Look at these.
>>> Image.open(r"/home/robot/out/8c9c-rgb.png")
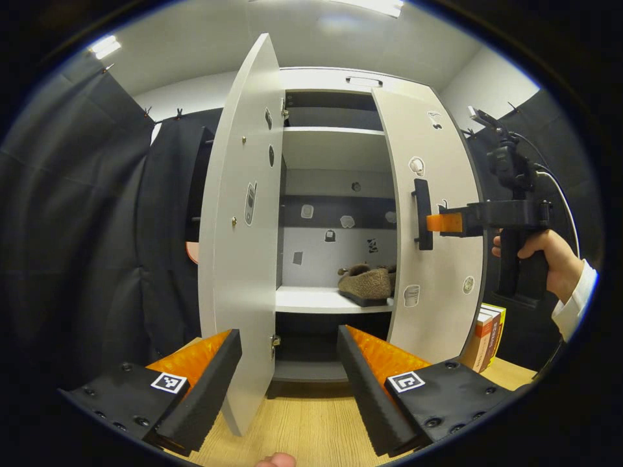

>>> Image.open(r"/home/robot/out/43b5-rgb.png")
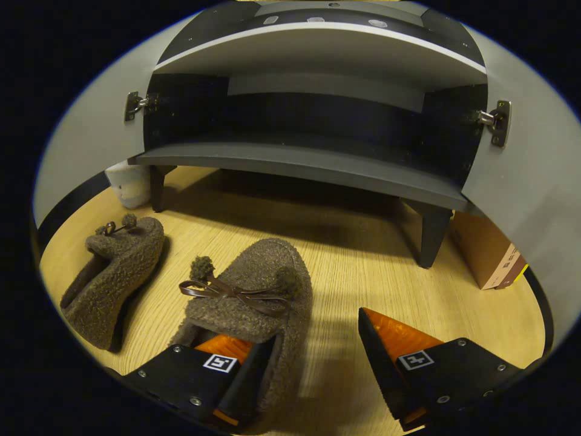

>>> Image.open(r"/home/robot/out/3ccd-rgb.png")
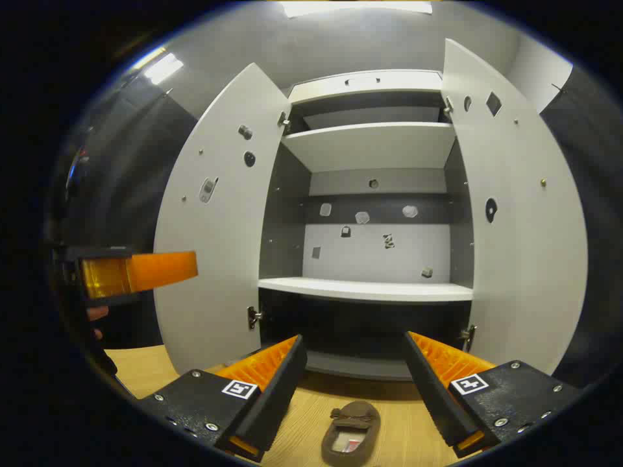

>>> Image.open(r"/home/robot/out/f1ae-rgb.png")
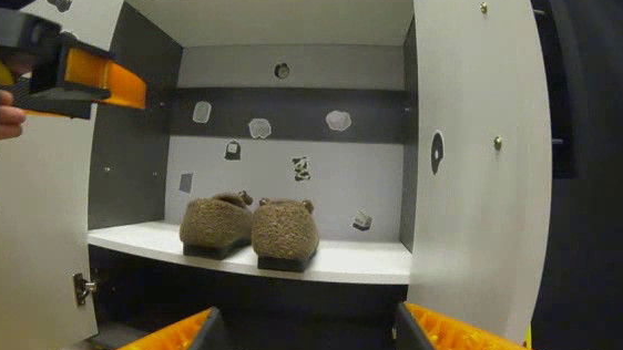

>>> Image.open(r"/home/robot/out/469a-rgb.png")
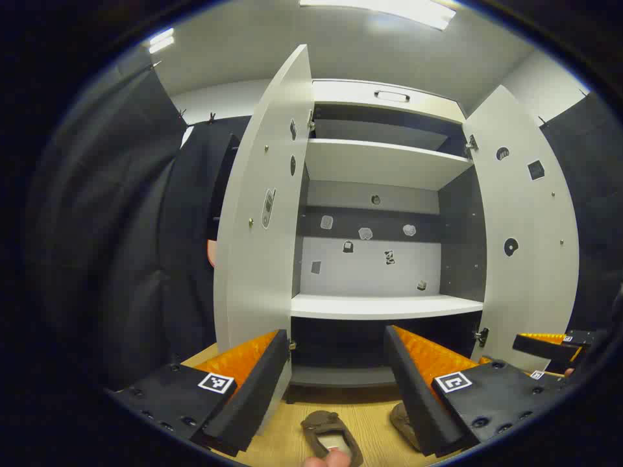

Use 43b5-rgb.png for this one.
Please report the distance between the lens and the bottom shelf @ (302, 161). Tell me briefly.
Looks like 19.6 cm.
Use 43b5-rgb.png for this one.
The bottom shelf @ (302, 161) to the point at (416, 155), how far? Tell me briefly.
~28.2 cm
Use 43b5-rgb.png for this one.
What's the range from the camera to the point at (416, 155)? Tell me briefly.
Maybe 31.6 cm.
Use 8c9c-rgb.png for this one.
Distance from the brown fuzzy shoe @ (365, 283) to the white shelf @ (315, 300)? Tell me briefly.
Close to 15.2 cm.
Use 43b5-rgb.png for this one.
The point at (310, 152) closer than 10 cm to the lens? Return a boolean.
False
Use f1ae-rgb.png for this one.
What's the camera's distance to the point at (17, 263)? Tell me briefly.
Approximately 32.5 cm.
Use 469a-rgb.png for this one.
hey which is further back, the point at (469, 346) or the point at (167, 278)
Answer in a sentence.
I think the point at (167, 278).
